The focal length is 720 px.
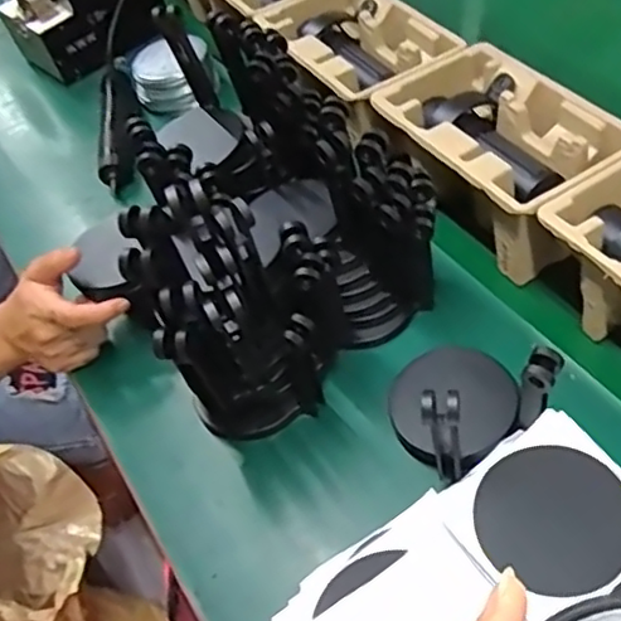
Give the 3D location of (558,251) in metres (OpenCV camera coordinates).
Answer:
(0.228, -0.054, 0.645)

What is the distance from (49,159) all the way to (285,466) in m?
0.557

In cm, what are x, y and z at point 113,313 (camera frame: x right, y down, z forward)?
(-16.7, 0.2, 64.4)

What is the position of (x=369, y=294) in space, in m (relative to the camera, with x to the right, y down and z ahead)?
(0.053, -0.014, 0.628)

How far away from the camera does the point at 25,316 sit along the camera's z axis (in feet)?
2.159

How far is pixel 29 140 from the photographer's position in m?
0.954

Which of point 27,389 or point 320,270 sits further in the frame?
point 27,389

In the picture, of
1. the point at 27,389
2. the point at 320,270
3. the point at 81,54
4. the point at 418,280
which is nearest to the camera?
the point at 320,270

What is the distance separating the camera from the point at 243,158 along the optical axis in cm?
70.1

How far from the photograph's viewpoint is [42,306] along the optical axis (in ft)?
2.126

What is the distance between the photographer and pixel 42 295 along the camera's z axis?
654mm

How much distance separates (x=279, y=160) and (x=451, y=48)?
0.228m

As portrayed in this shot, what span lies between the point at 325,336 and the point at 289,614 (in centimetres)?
24.4

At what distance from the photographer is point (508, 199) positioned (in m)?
0.586

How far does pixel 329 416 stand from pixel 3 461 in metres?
0.478

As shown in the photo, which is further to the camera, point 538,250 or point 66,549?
point 66,549

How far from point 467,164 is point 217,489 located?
0.343 metres

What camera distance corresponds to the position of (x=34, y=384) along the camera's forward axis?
36.18 inches

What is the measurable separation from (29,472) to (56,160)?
381 mm

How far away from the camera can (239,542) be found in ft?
1.808

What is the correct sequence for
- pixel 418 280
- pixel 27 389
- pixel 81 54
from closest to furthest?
1. pixel 418 280
2. pixel 27 389
3. pixel 81 54

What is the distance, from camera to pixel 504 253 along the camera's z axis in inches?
25.30
